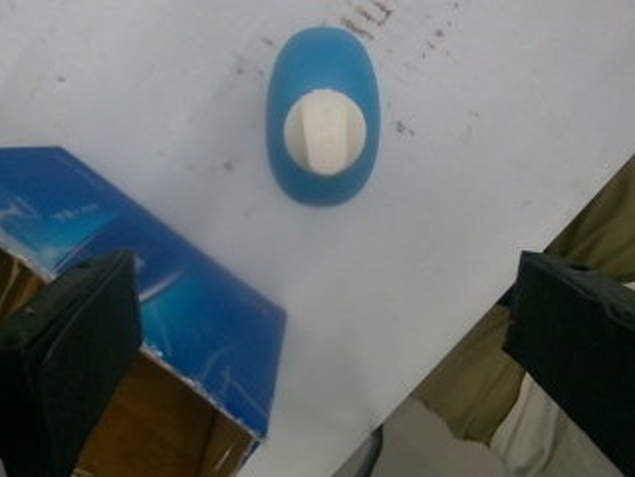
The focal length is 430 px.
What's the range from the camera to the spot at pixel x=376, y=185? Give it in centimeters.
Approx. 36.7 centimeters
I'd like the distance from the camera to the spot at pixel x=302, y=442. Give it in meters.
Approx. 0.423 meters
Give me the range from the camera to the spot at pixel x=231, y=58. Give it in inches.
Approx. 13.4 inches
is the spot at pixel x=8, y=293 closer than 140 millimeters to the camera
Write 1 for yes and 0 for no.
0
